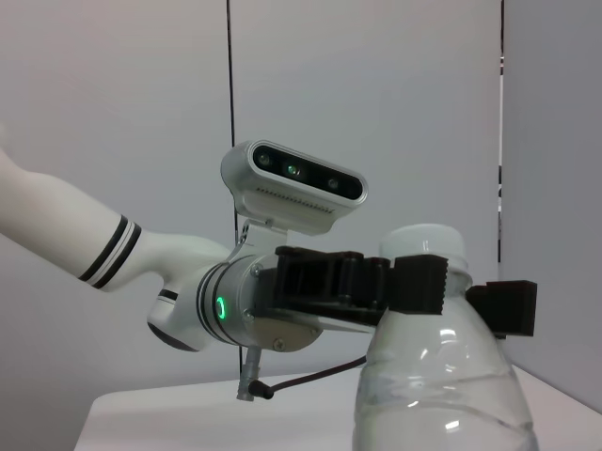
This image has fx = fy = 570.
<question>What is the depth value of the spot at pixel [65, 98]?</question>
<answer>That's 0.735 m.</answer>
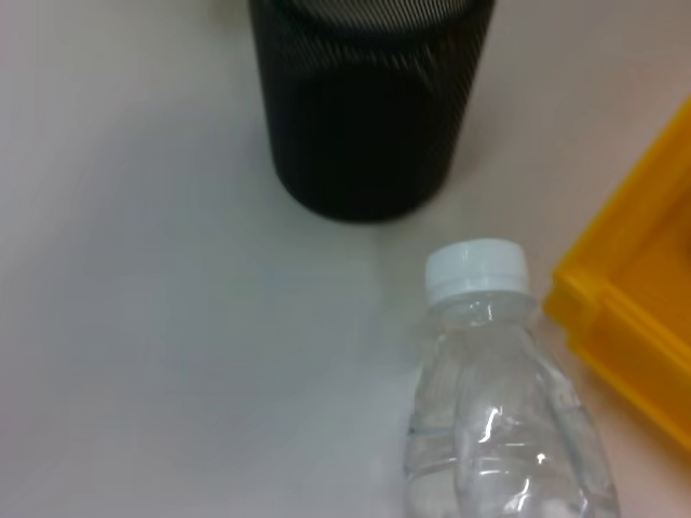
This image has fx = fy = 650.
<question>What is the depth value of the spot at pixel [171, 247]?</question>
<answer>That's 0.262 m.</answer>
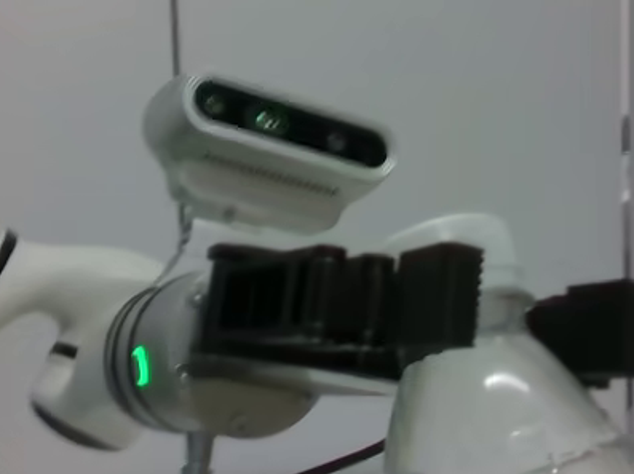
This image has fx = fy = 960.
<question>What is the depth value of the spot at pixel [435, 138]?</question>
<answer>That's 0.831 m.</answer>
